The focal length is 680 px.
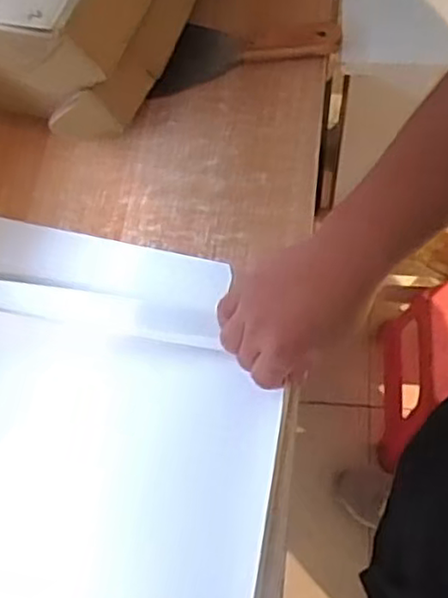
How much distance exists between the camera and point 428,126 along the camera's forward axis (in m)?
0.36

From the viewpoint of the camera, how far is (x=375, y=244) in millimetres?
403

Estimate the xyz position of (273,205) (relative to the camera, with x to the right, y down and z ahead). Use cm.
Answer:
(4.2, -8.1, 58.2)

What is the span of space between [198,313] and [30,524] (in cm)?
19.9

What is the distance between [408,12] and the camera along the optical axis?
665mm

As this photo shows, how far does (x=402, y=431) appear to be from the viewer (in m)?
1.14

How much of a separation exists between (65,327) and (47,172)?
161 mm

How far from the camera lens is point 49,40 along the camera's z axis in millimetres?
512

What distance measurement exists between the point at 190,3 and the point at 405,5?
21.3cm

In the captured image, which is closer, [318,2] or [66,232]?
[66,232]

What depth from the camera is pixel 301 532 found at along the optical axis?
1.23m

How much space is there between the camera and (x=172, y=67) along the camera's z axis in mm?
649

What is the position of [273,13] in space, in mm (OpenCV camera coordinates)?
(54, -313, 739)

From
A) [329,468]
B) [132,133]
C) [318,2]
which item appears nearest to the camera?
[132,133]

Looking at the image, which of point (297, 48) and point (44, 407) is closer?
point (44, 407)

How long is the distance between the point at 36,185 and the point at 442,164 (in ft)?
1.23

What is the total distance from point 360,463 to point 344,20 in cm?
85.0

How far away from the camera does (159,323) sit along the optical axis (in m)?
0.54

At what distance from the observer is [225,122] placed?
625 mm

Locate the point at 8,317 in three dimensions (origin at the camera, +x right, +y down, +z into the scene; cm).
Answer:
(-16.7, 1.3, 53.3)

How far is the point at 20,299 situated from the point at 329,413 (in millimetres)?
886

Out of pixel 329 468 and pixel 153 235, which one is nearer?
pixel 153 235

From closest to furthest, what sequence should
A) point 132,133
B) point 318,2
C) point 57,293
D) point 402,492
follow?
point 402,492
point 57,293
point 132,133
point 318,2
